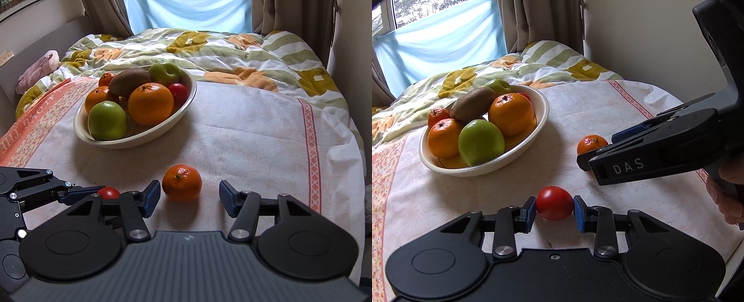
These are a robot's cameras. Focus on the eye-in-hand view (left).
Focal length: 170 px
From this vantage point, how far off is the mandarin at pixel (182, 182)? 0.146 m
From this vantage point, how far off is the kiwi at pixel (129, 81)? 0.219 m
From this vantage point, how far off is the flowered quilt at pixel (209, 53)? 0.713 m
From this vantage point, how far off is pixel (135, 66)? 0.799 m
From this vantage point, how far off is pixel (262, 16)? 0.832 m
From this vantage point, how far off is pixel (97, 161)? 0.210 m
